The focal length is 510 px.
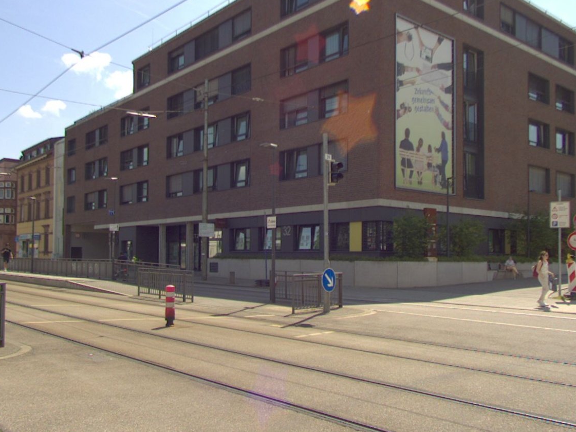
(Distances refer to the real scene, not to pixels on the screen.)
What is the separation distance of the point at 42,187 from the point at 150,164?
25.2 meters

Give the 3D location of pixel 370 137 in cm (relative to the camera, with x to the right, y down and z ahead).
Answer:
(393, -365, 2514)

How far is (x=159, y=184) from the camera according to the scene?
38.9 meters

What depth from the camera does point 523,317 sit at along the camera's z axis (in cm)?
1332

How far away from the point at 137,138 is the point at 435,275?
90.4ft

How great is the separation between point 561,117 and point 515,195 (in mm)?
8528

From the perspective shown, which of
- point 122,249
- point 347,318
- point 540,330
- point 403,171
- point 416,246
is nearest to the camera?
point 540,330

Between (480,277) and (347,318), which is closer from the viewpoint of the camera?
(347,318)

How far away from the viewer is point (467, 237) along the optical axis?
84.0ft

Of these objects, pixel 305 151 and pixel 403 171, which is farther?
pixel 305 151

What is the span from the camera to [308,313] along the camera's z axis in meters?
13.2

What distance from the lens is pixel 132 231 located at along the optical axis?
41.9 meters

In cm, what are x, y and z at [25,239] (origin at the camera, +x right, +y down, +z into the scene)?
(-3270, 277, 6161)

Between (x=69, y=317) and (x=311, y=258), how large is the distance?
16811 mm

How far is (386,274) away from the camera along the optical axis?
2330 centimetres

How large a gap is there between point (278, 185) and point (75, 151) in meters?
30.4

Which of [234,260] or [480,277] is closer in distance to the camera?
[480,277]

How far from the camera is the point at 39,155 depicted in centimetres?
6051

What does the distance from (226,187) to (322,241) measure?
29.3 ft

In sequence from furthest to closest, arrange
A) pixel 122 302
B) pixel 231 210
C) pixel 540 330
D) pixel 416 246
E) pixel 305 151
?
pixel 231 210, pixel 305 151, pixel 416 246, pixel 122 302, pixel 540 330

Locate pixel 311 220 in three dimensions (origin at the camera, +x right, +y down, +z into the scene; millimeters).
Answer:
(1200, 252, 27589)

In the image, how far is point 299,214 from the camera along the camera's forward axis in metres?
28.4

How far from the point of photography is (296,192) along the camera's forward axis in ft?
93.7
